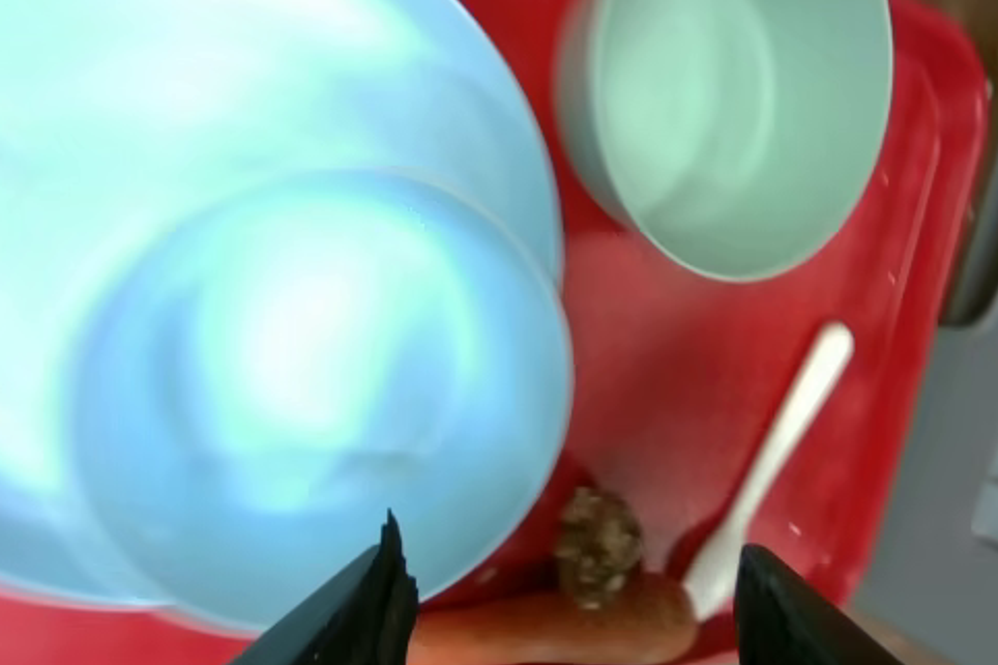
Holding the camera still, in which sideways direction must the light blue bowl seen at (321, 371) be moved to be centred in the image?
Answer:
right
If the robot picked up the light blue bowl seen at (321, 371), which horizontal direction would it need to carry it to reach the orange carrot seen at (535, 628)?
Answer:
right
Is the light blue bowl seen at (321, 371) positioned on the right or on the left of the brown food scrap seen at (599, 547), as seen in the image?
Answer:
left
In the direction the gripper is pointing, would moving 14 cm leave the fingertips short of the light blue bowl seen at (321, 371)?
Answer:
no
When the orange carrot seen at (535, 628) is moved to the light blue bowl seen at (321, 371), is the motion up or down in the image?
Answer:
up
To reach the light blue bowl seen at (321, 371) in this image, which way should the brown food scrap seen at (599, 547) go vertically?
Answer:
up
